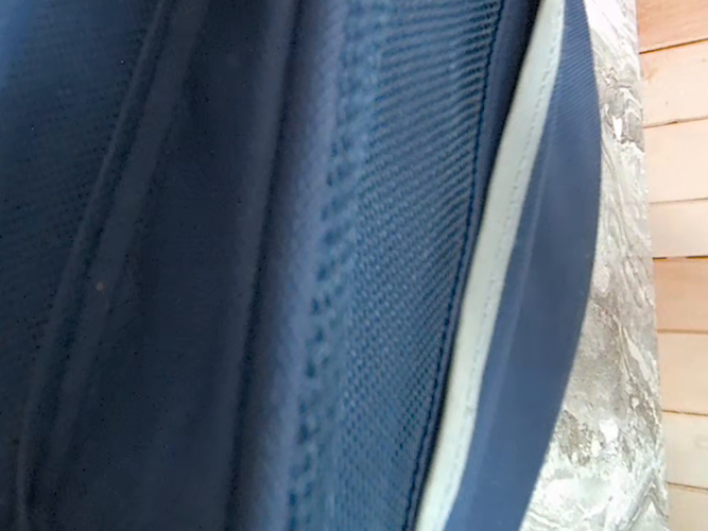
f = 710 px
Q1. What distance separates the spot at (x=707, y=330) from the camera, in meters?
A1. Approx. 0.724 meters

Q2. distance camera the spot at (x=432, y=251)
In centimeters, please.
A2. Approx. 12.3 centimeters

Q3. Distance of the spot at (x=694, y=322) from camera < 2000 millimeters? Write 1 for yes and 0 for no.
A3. 1

